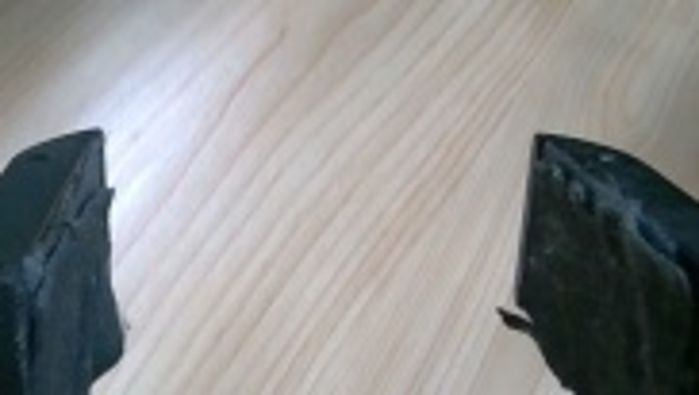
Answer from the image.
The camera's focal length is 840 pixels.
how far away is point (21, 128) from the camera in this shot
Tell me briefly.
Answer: From the lens, point (21, 128) is about 23.8 centimetres away.
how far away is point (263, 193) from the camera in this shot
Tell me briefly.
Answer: From the lens, point (263, 193) is about 26.6 centimetres away.
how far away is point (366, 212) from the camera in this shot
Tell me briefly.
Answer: From the lens, point (366, 212) is about 28.1 centimetres away.
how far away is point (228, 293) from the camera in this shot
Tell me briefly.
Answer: From the lens, point (228, 293) is about 24.4 centimetres away.
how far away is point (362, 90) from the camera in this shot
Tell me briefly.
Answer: From the lens, point (362, 90) is about 30.6 centimetres away.
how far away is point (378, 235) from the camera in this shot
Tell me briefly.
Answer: From the lens, point (378, 235) is about 27.8 centimetres away.
